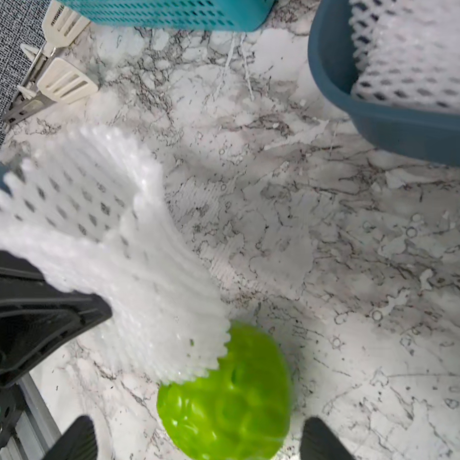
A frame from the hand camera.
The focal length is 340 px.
[request] Give me the width of the fruit at <226, 413>, please. Give it in inches.
[reply] 2.7 inches
